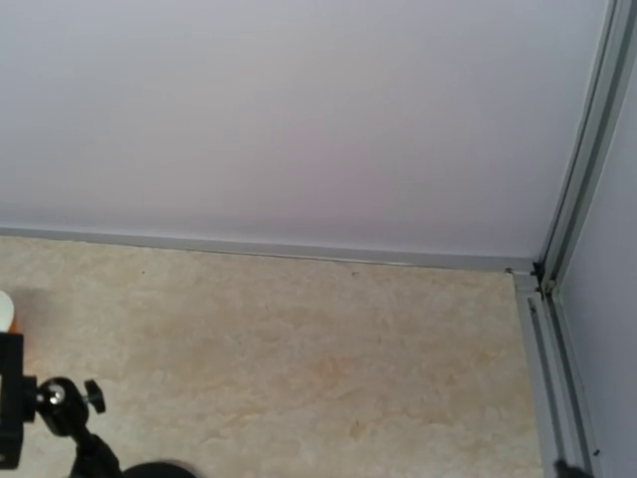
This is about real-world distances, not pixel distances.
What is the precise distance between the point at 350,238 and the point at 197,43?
1.029ft

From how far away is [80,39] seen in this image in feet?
1.767

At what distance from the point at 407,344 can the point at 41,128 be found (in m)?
0.546

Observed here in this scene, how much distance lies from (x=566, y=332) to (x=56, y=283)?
662mm

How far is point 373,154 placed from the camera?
0.589 metres

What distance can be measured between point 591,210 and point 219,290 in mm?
456

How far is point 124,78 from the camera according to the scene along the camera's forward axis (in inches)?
22.26

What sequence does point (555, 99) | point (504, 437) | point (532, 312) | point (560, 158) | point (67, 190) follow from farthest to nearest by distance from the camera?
point (67, 190)
point (532, 312)
point (560, 158)
point (555, 99)
point (504, 437)

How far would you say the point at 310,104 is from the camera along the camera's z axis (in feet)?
1.830

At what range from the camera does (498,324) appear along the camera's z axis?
56.2 centimetres

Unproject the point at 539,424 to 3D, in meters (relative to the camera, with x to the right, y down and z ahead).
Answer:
(0.227, 0.186, 0.468)

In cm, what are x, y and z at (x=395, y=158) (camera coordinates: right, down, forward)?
(9.6, -9.4, 58.8)

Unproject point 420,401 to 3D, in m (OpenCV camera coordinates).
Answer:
(0.107, 0.163, 0.491)

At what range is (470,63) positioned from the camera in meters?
0.501

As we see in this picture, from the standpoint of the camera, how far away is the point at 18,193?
712 millimetres

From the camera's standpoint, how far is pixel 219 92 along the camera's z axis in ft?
1.846

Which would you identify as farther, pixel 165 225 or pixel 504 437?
pixel 165 225

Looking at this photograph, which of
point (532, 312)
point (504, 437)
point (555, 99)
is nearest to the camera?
point (504, 437)

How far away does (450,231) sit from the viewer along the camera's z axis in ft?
2.112

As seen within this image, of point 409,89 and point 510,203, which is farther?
point 510,203

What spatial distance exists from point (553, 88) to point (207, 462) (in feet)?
1.699

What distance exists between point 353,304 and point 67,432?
38.1 centimetres

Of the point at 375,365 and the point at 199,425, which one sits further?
the point at 375,365
